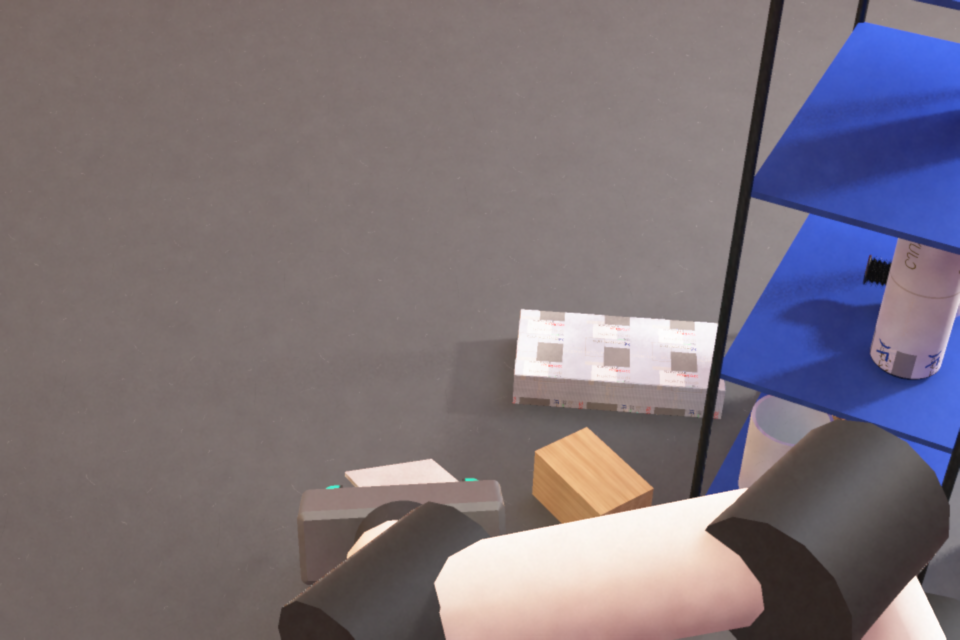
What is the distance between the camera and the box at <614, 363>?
around 1.27 m
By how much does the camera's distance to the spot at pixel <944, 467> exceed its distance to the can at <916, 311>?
around 0.20 m
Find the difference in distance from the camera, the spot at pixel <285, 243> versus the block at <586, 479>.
around 0.34 m
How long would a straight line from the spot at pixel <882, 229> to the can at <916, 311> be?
around 0.11 m
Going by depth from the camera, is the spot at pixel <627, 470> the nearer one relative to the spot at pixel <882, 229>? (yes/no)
no
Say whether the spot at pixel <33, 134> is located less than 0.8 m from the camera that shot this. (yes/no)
no
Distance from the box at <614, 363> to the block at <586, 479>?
around 0.17 m
